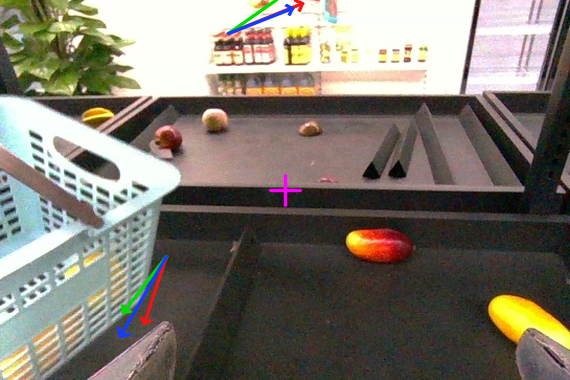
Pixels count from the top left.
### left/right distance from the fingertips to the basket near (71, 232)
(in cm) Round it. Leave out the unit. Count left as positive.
22

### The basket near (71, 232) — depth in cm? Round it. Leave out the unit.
36

